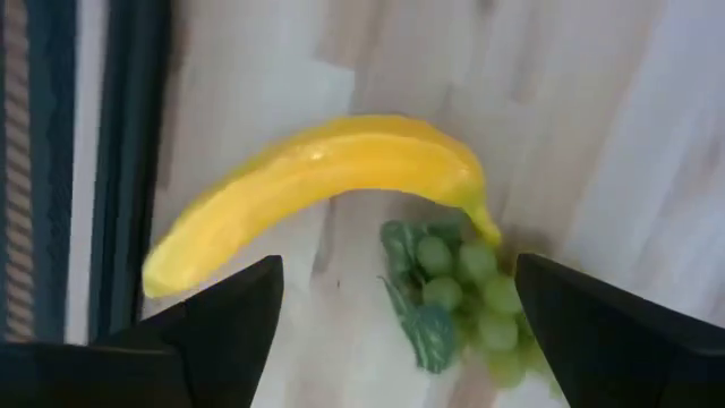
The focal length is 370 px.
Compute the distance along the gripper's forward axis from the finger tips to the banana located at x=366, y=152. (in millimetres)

67

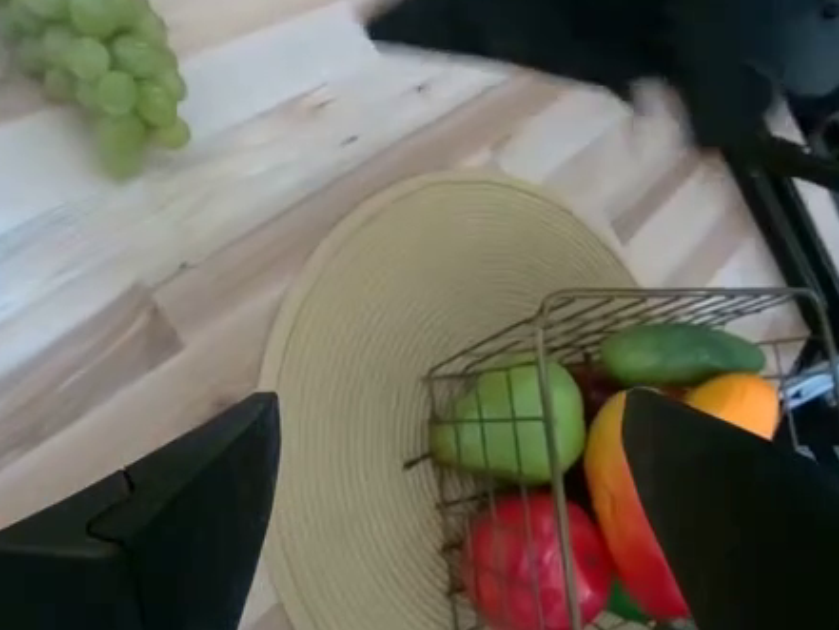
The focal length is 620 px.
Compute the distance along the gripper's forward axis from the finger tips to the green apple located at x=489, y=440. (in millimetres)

203

